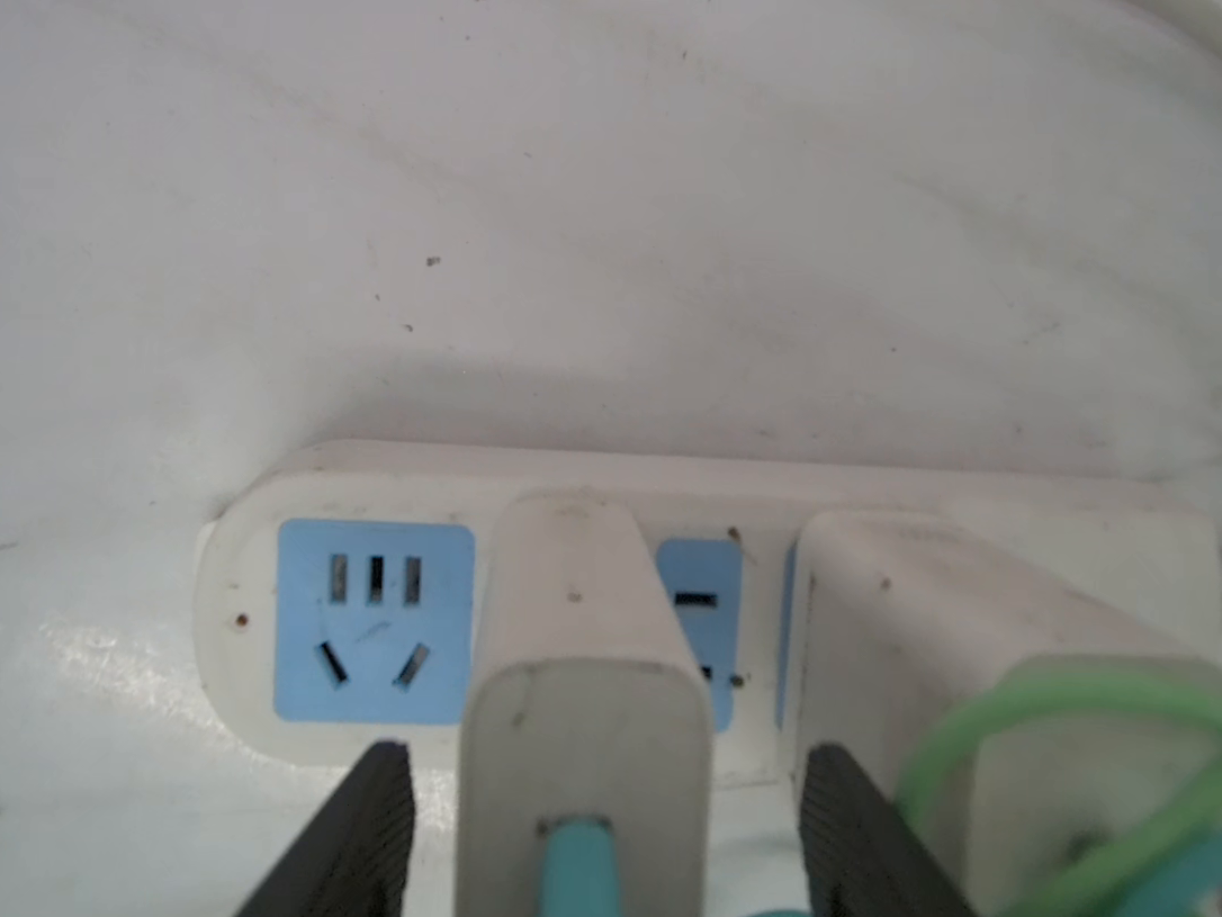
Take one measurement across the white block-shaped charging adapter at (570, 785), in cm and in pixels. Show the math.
True span: about 2.5 cm
Edge pixels: (459, 781), (708, 792)
Apparent span = sqrt((708 - 459)^2 + (792 - 781)^2) = 249 px
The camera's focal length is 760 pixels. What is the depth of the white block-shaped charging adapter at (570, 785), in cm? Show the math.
Depth = focal length * true span / apparent span = 760 * 2.5 / 249 = 7.6 cm
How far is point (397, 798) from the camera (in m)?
0.09
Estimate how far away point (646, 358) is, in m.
0.16
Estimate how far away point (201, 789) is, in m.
0.16
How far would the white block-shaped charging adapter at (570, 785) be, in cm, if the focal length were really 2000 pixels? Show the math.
Depth = focal length * true span / apparent span = 2000 * 2.5 / 249 = 20.1 cm
